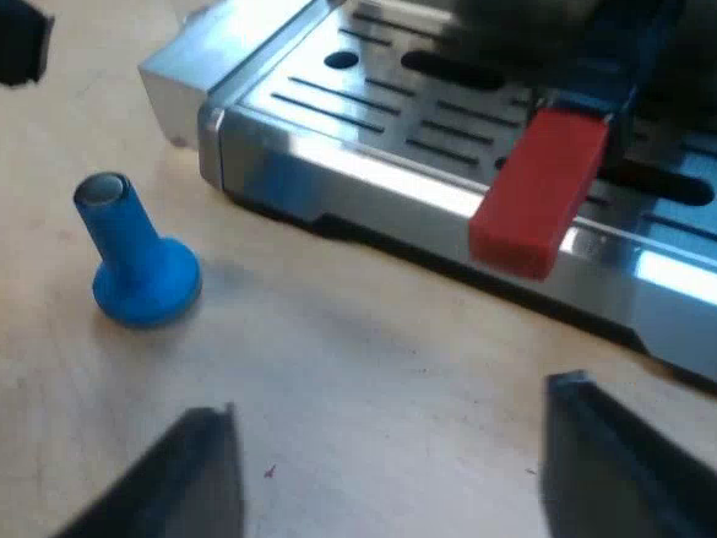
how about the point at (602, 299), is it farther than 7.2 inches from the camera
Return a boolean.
true
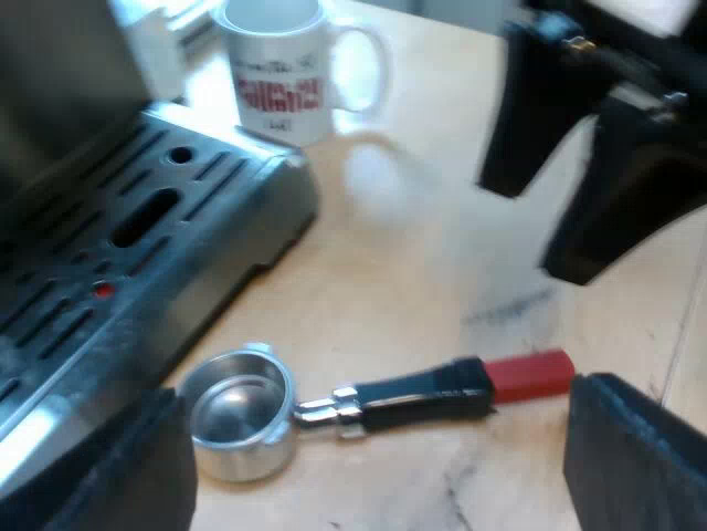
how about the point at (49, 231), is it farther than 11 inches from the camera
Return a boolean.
true
